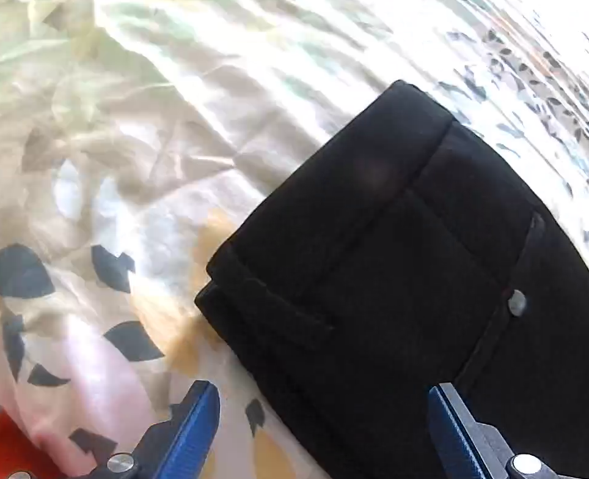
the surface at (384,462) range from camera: 12.5 centimeters
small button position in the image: (516,303)
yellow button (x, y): can't see any yellow button
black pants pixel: (423,308)
